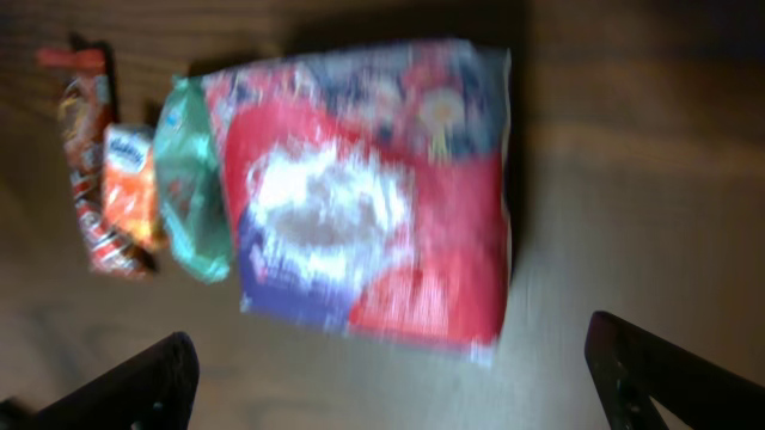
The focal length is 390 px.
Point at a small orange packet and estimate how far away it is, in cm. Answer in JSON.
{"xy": [132, 197], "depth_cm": 24.8}
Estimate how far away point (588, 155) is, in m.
0.165
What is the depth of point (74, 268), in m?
0.366
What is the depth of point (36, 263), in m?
0.395
